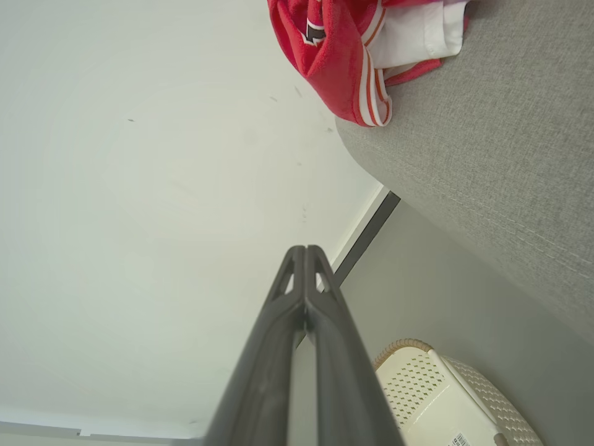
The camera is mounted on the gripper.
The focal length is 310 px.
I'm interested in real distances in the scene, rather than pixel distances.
1. distance from the spot at (101,367) to the spot at (1,198)?
50.4 centimetres
2. Compute the depth of the spot at (47,88) in camera coordinates.
51.8 centimetres
3. is the camera less than 50 centimetres away from the spot at (414,257)
Return a boolean.
false
